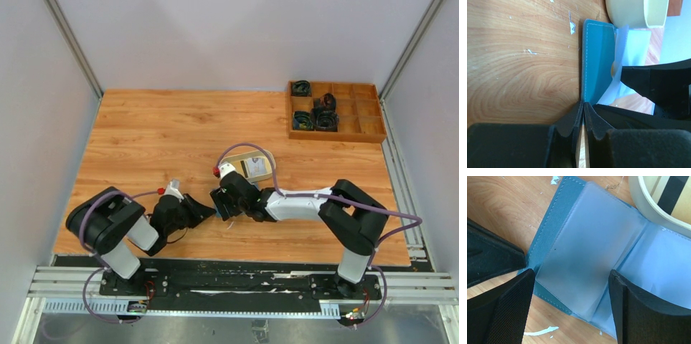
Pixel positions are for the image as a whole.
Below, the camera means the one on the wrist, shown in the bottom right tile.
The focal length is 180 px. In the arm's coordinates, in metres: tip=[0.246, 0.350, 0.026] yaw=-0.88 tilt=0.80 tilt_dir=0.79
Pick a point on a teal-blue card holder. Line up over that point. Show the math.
Teal-blue card holder: pixel (548, 223)
Spot straight below the gripper: (570, 274)
Gap right in the picture ≈ -0.019 m
Gap up in the picture ≈ 0.043 m
Picture right, in the arm's axes = (cos(yaw), sin(yaw)) = (cos(-0.88), sin(-0.88)) = (0.637, -0.771)
Picture up, in the arm's axes = (-sin(yaw), cos(yaw)) = (0.771, 0.637)
Move = gap right · picture right + gap up · picture up = -0.019 · (0.637, -0.771) + 0.043 · (0.771, 0.637) = (0.021, 0.042) m
Target = tip + move = (0.246, 0.350) + (0.021, 0.042) = (0.267, 0.392) m
Length of the move = √(0.021² + 0.042²) = 0.047 m
Already lined up (within 0.02 m)? 0.047 ≥ 0.02, so no
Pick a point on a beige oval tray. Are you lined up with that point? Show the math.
Beige oval tray: pixel (653, 206)
Spot straight below the gripper: (570, 274)
Gap right in the picture ≈ 0.054 m
Gap up in the picture ≈ 0.049 m
Picture right, in the arm's axes = (cos(yaw), sin(yaw)) = (cos(-0.88), sin(-0.88)) = (0.637, -0.771)
Picture up, in the arm's axes = (-sin(yaw), cos(yaw)) = (0.771, 0.637)
Move = gap right · picture right + gap up · picture up = 0.054 · (0.637, -0.771) + 0.049 · (0.771, 0.637) = (0.072, -0.010) m
Target = tip + move = (0.246, 0.350) + (0.072, -0.010) = (0.318, 0.340) m
Length of the move = √(0.072² + (-0.010)²) = 0.073 m
Lined up (within 0.02 m)? 0.073 ≥ 0.02, so no
